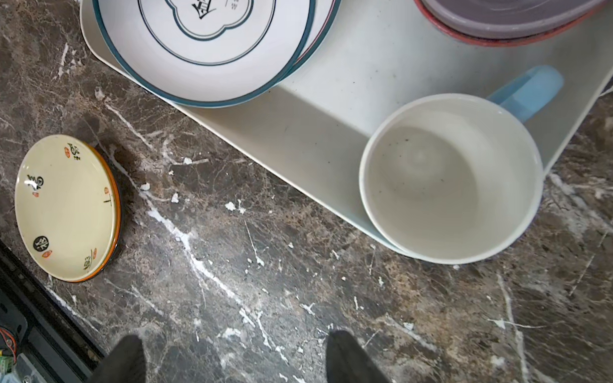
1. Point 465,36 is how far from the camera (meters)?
0.230
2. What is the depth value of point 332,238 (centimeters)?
31.1
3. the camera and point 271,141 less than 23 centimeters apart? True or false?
false
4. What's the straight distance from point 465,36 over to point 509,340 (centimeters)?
21.0
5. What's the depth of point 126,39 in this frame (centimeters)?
25.5
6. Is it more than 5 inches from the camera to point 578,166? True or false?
true
